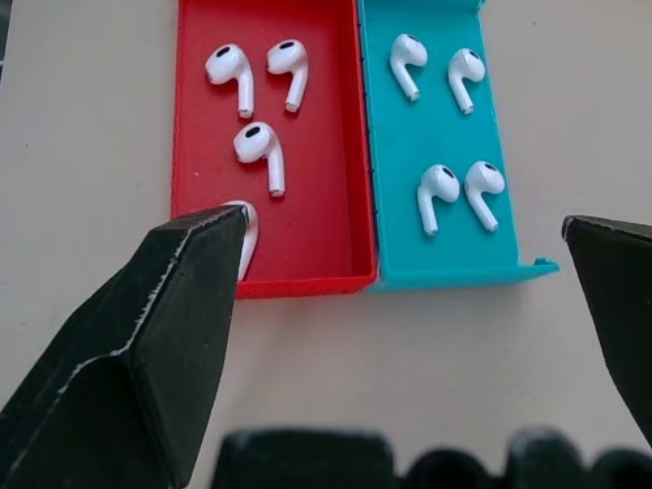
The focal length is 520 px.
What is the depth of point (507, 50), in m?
0.27
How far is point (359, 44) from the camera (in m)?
0.21
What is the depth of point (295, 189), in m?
0.21
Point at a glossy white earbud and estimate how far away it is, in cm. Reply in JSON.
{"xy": [256, 142], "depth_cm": 20.5}
